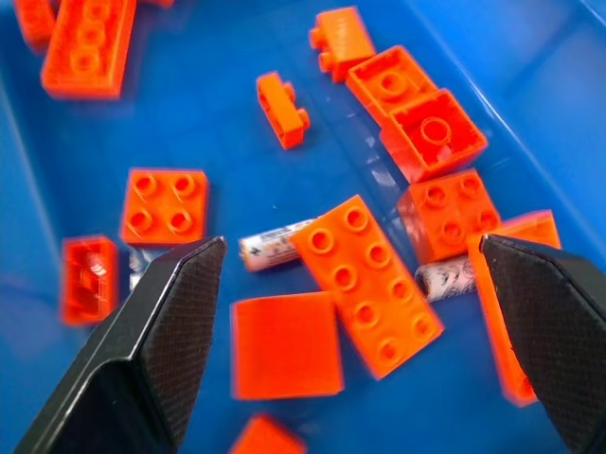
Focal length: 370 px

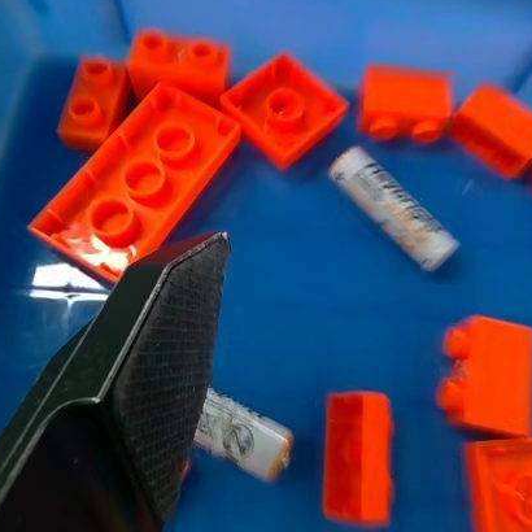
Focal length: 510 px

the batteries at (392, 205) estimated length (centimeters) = 4.9
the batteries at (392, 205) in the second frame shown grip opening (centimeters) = 1.5
